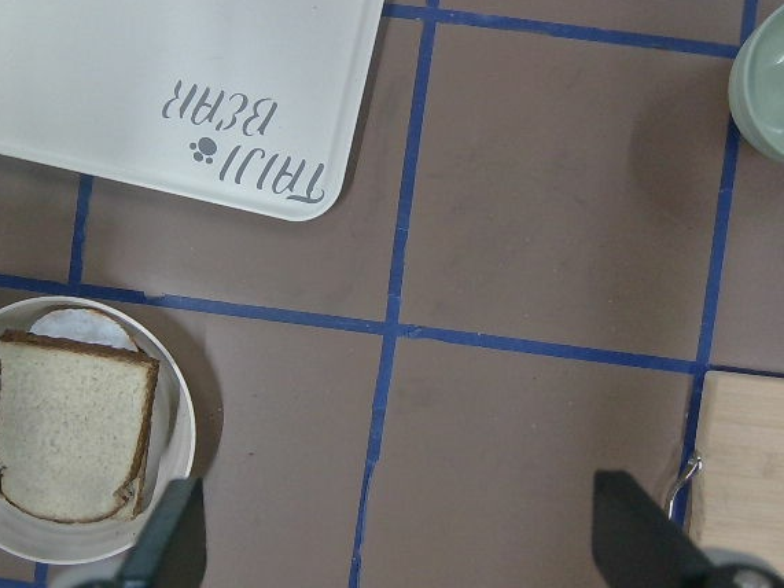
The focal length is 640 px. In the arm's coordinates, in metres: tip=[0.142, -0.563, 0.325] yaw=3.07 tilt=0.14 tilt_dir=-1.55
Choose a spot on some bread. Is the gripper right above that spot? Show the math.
Bread: at (74, 399)
Spot straight below the gripper: (371, 347)
Gap right in the picture ≈ -0.210 m
Gap up in the picture ≈ -0.026 m
Picture right, in the arm's axes = (cos(yaw), sin(yaw)) = (cos(3.07), sin(3.07)) = (-0.997, 0.072)
Picture up, in the arm's axes = (-sin(yaw), cos(yaw)) = (-0.072, -0.997)
Move = gap right · picture right + gap up · picture up = -0.210 · (-0.997, 0.072) + (-0.026) · (-0.072, -0.997) = (0.211, 0.011) m
Target = tip + move = (0.142, -0.563) + (0.211, 0.011) = (0.353, -0.552) m
Distance to move = √(0.211² + 0.011²) = 0.211 m
Lined up (within 0.02 m)? 0.211 ≥ 0.02, so no
